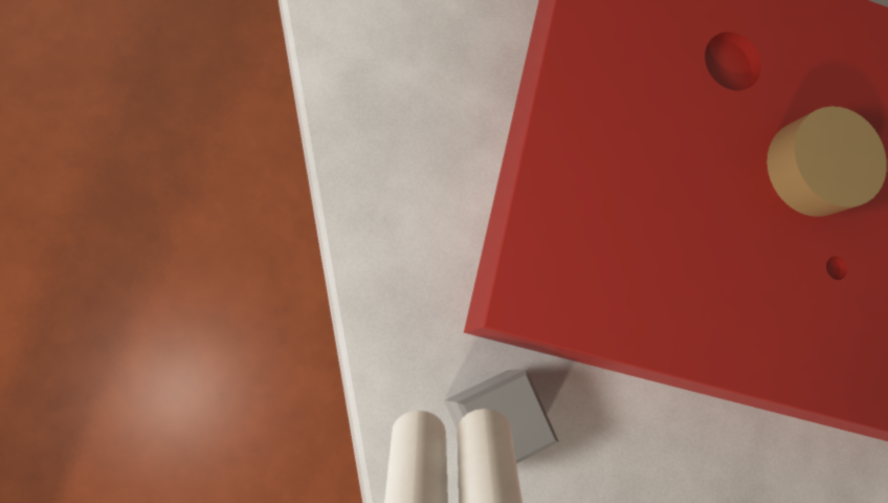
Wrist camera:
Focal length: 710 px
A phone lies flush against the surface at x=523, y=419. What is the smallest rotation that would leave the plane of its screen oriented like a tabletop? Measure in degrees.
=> 0
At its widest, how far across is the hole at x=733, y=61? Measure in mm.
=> 25
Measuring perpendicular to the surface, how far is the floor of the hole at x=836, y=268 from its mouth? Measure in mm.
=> 3
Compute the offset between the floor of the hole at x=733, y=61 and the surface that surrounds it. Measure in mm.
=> 6
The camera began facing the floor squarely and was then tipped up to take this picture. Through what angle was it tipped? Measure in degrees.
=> 15
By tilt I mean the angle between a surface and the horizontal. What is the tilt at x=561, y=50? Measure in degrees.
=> 0
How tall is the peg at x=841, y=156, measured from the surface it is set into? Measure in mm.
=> 16
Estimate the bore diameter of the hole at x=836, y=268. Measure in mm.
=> 9
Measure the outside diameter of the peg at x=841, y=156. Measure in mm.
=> 39
